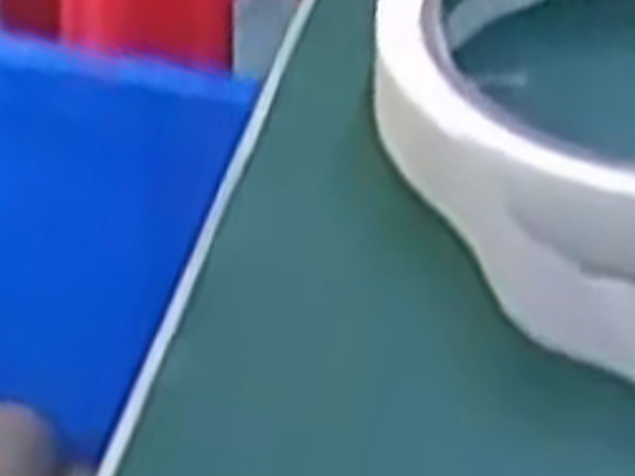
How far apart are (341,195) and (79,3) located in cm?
97.8

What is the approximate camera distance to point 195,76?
3.025 feet

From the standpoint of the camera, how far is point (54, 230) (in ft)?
3.24

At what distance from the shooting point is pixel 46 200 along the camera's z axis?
3.233ft

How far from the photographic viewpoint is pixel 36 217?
99.0cm

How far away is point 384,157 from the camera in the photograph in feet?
0.95

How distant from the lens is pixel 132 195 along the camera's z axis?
0.97 meters

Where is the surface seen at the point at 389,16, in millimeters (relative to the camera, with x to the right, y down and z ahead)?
(11, -34, 302)

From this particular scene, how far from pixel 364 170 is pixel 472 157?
0.03 metres

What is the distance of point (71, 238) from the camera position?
983 mm

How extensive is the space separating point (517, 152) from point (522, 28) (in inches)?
2.50

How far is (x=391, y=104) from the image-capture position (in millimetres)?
286

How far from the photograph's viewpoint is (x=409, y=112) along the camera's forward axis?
11.12 inches

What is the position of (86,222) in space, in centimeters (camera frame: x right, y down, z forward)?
(-11.2, -0.7, 98.2)

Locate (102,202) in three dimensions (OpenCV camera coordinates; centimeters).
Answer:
(-10.4, -1.7, 97.5)

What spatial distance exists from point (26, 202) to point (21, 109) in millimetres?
47
